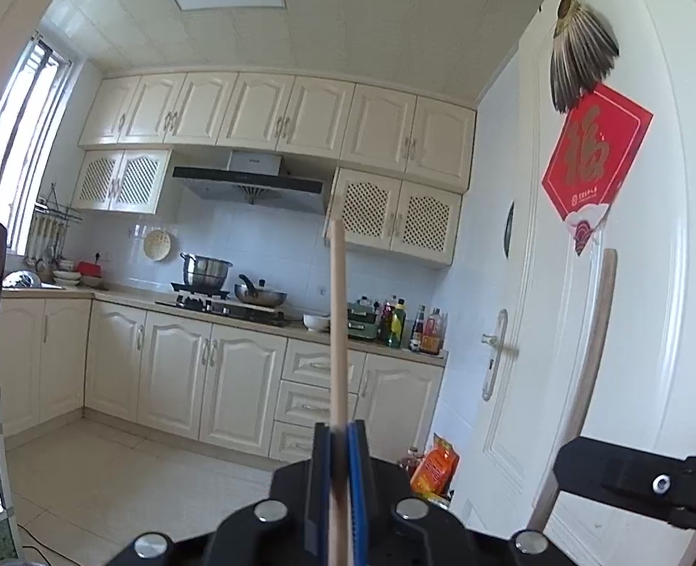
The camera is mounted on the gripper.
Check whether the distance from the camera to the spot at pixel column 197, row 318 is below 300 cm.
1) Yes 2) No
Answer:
1)
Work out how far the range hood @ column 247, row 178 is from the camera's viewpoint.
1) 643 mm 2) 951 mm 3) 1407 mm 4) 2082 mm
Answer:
4)
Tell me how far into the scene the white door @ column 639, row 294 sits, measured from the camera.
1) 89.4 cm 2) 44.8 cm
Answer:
2)
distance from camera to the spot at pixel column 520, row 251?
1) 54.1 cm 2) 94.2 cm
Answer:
2)
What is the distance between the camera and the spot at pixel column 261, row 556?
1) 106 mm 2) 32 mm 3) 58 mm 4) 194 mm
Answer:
3)
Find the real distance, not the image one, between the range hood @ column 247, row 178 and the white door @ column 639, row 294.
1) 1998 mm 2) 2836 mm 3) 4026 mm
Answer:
1)
